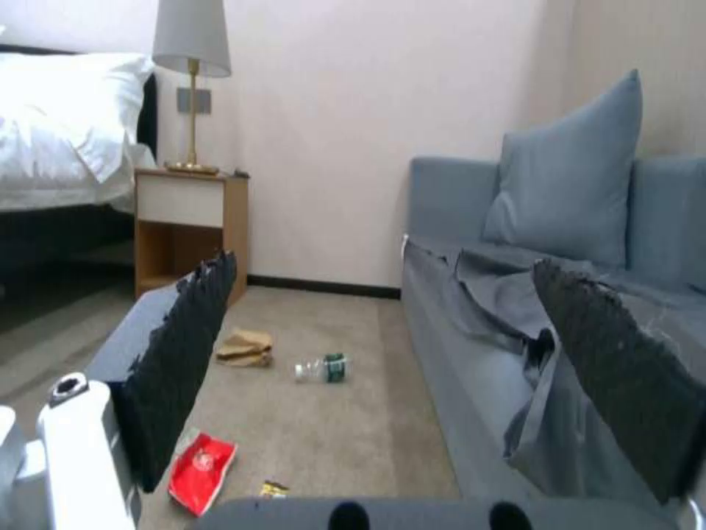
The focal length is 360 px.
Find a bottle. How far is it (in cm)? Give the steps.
Location: (329, 369)
Opposite edges: (295, 367), (345, 367)
Apparent size = 345 − 295 = 50 px
Physical size ≈ 15.2 cm
Distance from the camera = focal length × physical size ÷ apparent size = 360 × 15.2 ÷ 50 = 109.4 cm
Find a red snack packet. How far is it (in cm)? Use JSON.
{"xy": [199, 470], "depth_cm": 68.0}
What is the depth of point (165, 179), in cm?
147.8
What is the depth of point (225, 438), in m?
0.82
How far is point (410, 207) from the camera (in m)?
1.76
